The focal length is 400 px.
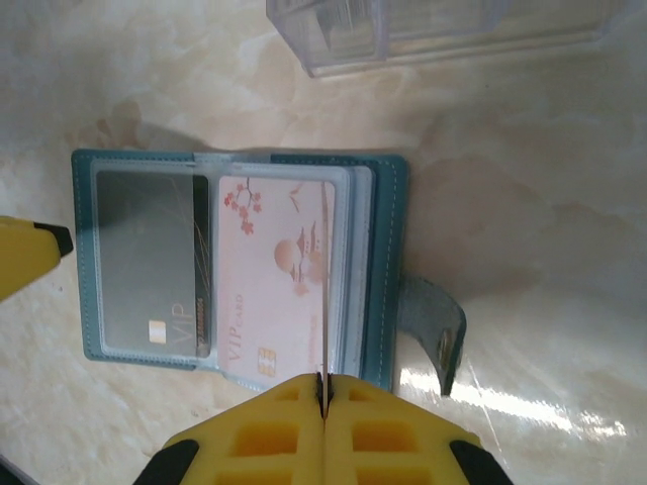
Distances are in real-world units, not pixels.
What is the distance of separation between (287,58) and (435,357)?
12.5 cm

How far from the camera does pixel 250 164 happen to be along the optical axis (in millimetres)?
157

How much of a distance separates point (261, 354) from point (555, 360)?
0.353 ft

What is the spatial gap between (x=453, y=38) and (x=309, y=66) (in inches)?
2.10

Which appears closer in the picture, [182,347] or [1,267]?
[1,267]

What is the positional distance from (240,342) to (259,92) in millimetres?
106

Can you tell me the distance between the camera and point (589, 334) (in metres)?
0.115

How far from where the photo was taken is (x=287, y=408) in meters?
0.073

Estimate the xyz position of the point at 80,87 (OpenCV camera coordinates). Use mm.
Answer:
(-141, -92, 228)

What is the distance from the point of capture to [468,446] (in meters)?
0.061

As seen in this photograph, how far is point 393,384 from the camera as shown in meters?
0.149

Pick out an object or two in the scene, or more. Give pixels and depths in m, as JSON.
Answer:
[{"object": "clasp strap", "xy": [430, 323], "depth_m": 0.136}, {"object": "whitish card", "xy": [273, 273], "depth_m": 0.158}, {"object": "dark grey card", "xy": [147, 253], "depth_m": 0.184}]

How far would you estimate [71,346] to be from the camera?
0.271m

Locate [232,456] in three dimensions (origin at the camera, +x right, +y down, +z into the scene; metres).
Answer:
(-0.014, 0.033, 0.062)

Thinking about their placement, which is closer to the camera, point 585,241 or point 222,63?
point 585,241

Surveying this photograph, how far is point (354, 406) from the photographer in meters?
0.074

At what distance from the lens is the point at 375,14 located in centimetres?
13.5

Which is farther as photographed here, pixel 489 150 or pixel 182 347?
pixel 182 347
